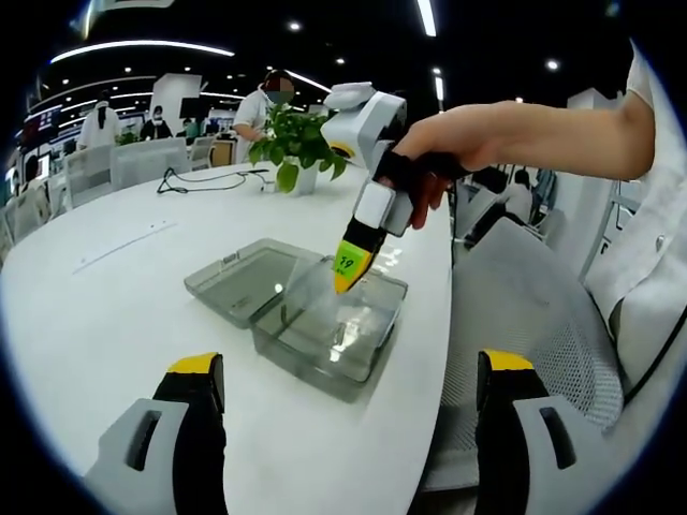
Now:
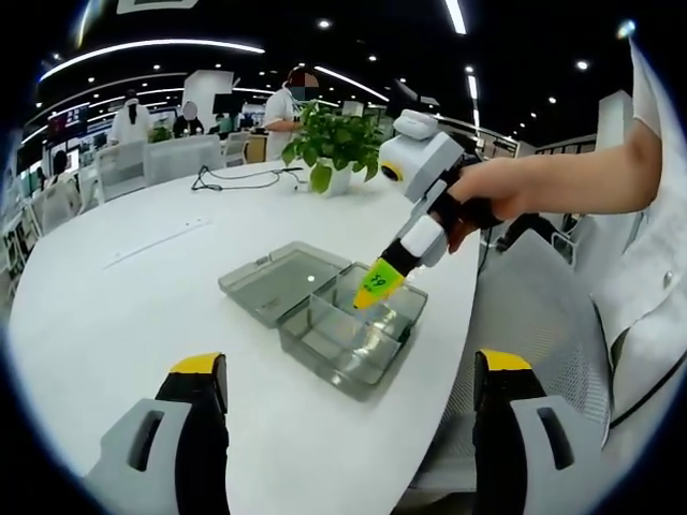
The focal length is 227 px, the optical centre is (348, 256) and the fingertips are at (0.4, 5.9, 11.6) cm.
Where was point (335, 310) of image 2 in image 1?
[310, 306]
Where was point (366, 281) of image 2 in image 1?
[337, 266]
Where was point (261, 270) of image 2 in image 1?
[229, 269]
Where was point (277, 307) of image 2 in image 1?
[248, 305]
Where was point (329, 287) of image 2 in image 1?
[301, 283]
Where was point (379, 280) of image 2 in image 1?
[347, 261]
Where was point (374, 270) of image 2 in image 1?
[340, 253]
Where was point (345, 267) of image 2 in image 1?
[317, 262]
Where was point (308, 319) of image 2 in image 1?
[282, 316]
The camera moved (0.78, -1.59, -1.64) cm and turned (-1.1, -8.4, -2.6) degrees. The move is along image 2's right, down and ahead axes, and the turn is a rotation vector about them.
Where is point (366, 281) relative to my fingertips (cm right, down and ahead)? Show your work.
Same point in image 1: (337, 266)
Lens distortion: small
Without the rotation = (337, 266) rotated by (1.1, 8.4, 2.6) degrees = (370, 262)
Parallax in y = 262 - 281 = -19 px
Pixels from centre = 262 - 256 = 6 px
Depth = (focal length * move down - pixels from centre * move ahead) / parallax = (227 * (-1.59) - 6 * (-1.64)) / (-19) = (-360.93 - (-9.84)) / (-19) = -351.09 / (-19) = 18.5 cm
Right of the camera = (x - centre x) * depth / focal length = (366 - 348) * 18.5 / 227 = 1.5 cm
Down from the camera = (y - centre y) * depth / focal length = (281 - 256) * 18.5 / 227 = 2.0 cm
From the fingertips = (right, down, depth) - fingertips = (1.5, 2.0, 18.5) - (0.4, 5.9, 11.6) = (1.1, -3.9, 6.9) cm
Between the fingers? no
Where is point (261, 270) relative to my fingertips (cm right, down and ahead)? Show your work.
Same point in image 1: (229, 269)
Lens distortion: too large to triangulate
Estimated depth ≈ 31.0 cm
Right of the camera ≈ -12.6 cm
Down from the camera ≈ 2.1 cm
From the fingertips = (right, down, depth) - fingertips = (-12.6, 2.1, 31.0) - (0.4, 5.9, 11.6) = (-13.0, -3.8, 19.4) cm
Between the fingers? no
